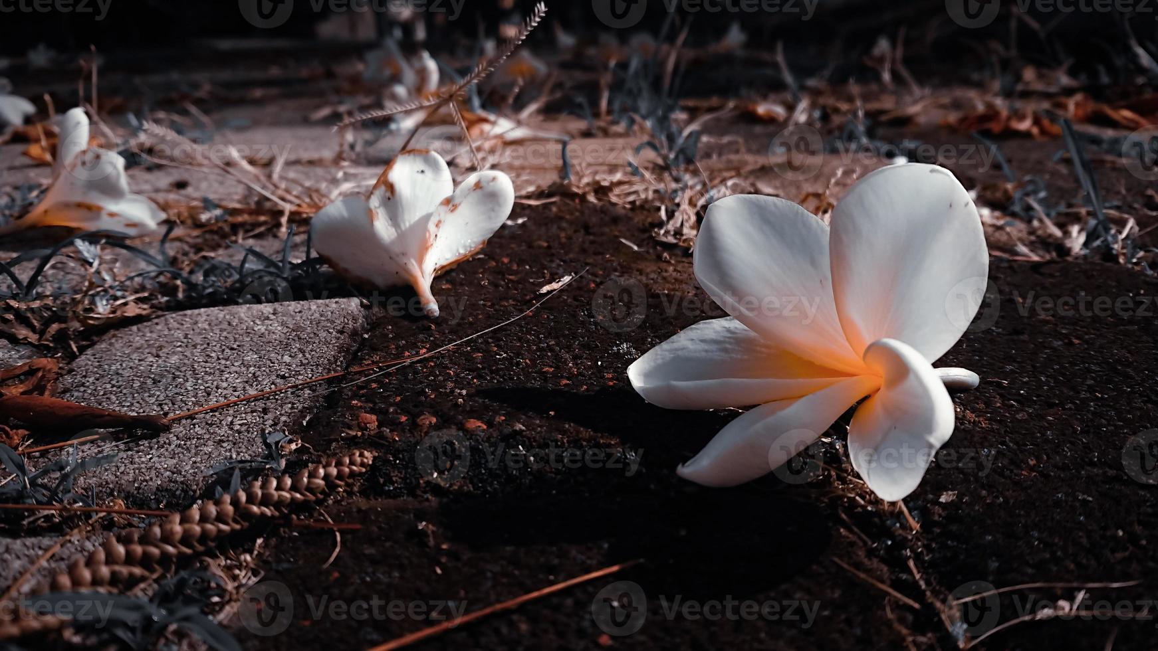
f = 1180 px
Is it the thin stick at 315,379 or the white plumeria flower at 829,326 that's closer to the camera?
The white plumeria flower.
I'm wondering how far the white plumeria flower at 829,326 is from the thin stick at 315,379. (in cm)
10.7 centimeters.
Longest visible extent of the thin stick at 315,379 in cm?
12.6 centimeters.
